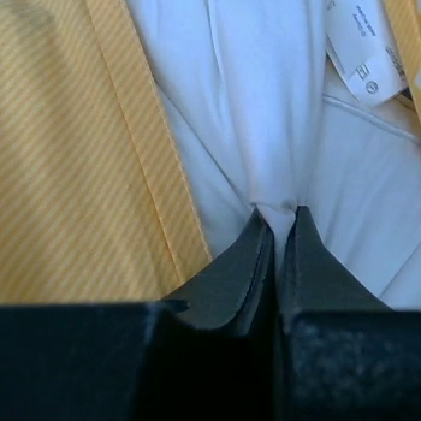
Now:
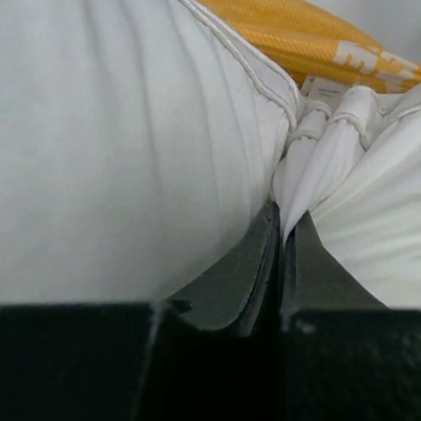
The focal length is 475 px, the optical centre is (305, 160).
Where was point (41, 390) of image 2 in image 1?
on the gripper
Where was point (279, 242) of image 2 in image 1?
on the gripper
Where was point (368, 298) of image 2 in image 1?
on the gripper
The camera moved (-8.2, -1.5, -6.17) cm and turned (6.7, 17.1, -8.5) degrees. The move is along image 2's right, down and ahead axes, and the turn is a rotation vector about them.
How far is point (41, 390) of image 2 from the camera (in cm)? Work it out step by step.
Match in image 1: it moves with the camera, so can't triangulate
Depth by eye ~ 3.0 cm
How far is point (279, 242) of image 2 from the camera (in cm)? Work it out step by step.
Match in image 1: it moves with the camera, so can't triangulate
Depth by eye ~ 11.4 cm
